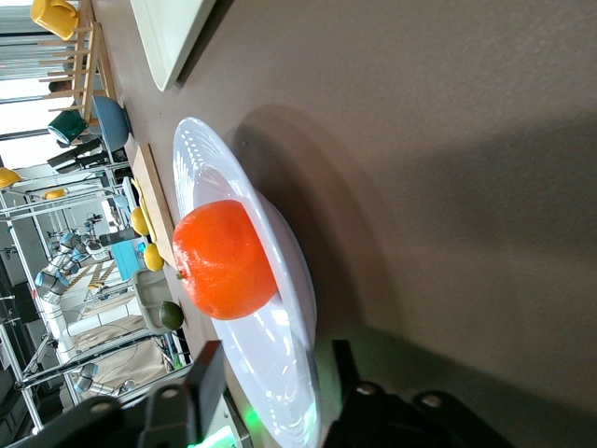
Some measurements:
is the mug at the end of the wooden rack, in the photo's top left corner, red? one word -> yellow
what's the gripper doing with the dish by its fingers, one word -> grasping
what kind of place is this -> It's a robotics lab, with robot arms and metal frames behind a brownish-grey tabletop.
Of the plate near 201,178 and pixel 298,262, which has the smaller depth? -> pixel 298,262
